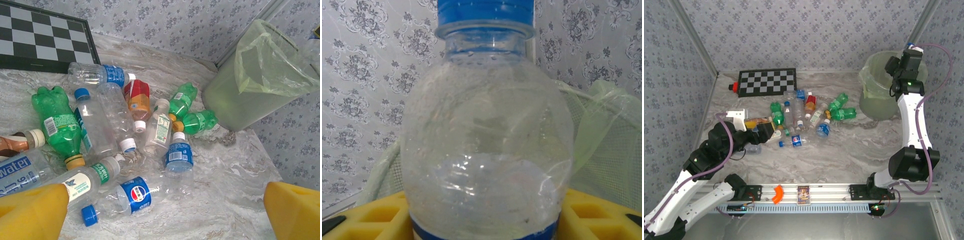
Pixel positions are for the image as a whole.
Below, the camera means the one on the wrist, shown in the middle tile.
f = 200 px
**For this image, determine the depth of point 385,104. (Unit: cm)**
approximately 40 centimetres

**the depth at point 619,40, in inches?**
approximately 9 inches

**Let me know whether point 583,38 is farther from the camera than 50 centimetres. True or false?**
false

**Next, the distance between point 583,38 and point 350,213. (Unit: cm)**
approximately 33 centimetres

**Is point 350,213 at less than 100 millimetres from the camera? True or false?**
true

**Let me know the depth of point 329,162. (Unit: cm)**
approximately 44 centimetres

